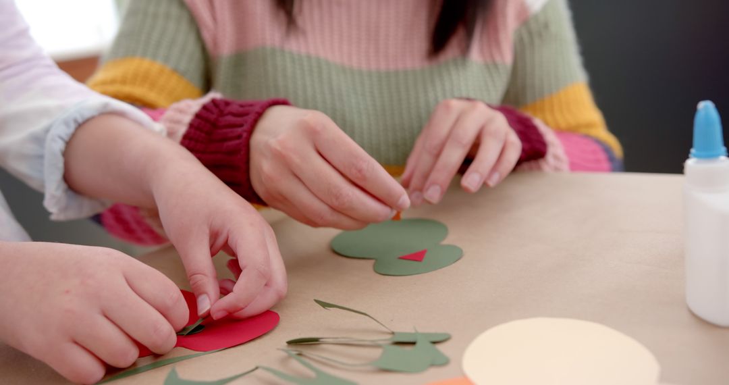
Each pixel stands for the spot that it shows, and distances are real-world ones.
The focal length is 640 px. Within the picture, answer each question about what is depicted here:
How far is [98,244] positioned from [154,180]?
0.76m

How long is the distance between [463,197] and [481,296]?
8.8 inches

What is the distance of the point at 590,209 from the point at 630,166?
0.81 meters

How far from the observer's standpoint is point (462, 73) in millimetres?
867

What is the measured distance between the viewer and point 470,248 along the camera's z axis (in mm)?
500

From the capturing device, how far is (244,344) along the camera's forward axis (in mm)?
384

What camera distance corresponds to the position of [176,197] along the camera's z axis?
1.53ft

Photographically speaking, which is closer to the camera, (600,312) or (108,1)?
(600,312)

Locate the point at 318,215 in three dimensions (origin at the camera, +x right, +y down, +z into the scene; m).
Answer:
(-0.04, 0.02, 0.50)

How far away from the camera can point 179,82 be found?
82cm

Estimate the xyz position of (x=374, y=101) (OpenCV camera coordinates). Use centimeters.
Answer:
(1, -12, 85)

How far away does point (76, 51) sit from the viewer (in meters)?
1.41

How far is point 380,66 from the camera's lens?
860mm

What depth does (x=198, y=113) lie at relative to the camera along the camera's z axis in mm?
630

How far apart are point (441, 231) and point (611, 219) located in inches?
5.5

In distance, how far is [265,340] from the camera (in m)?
0.39

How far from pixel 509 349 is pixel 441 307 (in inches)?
2.6

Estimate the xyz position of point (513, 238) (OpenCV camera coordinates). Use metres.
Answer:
(0.12, 0.04, 0.51)

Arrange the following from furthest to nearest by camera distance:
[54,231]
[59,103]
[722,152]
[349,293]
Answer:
[54,231], [59,103], [349,293], [722,152]

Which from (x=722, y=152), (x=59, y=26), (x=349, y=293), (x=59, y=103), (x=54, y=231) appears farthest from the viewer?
(x=59, y=26)

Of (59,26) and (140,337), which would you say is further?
(59,26)

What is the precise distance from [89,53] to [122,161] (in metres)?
1.03
